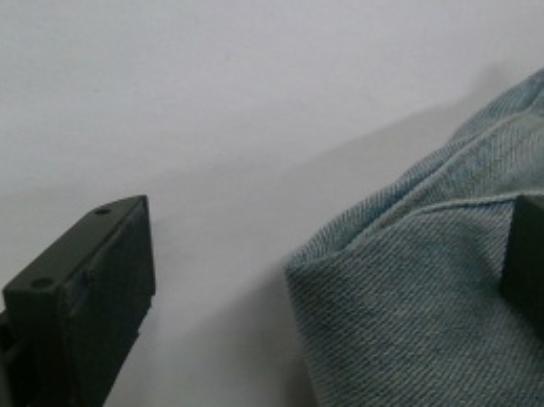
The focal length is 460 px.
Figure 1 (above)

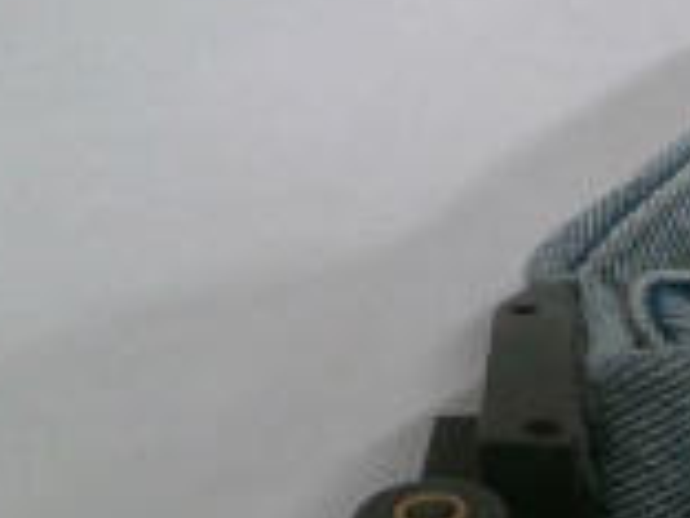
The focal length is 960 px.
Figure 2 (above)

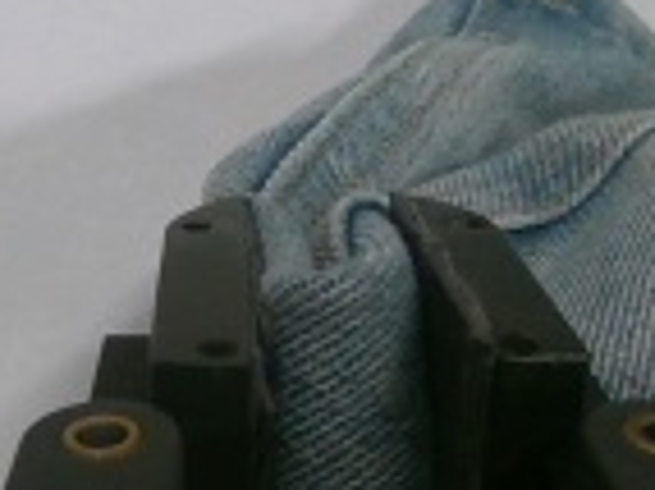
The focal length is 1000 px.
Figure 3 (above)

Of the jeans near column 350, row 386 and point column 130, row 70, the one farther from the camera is point column 130, row 70.
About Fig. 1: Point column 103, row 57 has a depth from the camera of 12.0 centimetres.
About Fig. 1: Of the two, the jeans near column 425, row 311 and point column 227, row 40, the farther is point column 227, row 40.
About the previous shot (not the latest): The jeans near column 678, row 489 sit 8.6 centimetres from the camera.
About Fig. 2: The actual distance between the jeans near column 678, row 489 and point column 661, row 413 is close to 0.7 centimetres.
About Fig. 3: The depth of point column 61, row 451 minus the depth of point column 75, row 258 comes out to -8.1 centimetres.
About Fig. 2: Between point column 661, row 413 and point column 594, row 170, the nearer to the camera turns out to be point column 661, row 413.
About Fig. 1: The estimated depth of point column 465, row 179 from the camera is 10.5 centimetres.
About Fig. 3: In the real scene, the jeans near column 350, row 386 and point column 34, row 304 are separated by 7.1 centimetres, point to point.
